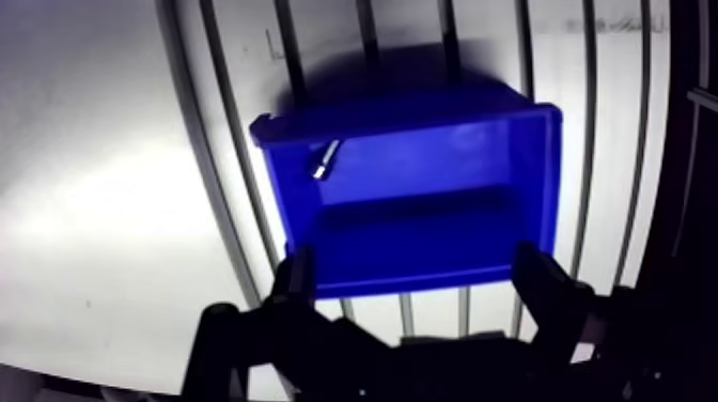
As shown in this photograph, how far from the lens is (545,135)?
190 millimetres

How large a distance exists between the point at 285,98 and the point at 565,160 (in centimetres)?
20.1

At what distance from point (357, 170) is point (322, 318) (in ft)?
0.586

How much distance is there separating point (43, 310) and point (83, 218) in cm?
18.7

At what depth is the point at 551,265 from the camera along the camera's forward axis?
0.140m

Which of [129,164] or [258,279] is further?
[258,279]

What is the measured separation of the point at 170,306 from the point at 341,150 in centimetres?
21.7

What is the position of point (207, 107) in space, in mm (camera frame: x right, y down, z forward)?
(-94, -68, 269)

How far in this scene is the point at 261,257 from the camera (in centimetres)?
32.5

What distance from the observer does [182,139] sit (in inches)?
10.50

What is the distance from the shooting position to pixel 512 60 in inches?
9.27

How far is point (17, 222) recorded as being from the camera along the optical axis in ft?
1.051

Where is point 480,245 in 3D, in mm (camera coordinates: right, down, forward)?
(86, 25, 247)

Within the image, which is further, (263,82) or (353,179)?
(353,179)

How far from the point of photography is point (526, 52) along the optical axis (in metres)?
0.239

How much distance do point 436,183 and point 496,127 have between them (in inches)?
2.24

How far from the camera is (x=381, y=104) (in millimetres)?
234

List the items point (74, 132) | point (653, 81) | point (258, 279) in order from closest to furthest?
point (653, 81)
point (74, 132)
point (258, 279)

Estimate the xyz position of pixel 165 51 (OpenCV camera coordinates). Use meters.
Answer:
(-0.117, -0.101, 0.238)

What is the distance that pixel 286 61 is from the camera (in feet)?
0.819

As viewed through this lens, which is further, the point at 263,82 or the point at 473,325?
the point at 473,325

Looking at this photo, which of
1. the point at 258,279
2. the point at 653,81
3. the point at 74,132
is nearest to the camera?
the point at 653,81

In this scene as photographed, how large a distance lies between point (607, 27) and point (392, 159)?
0.590 feet
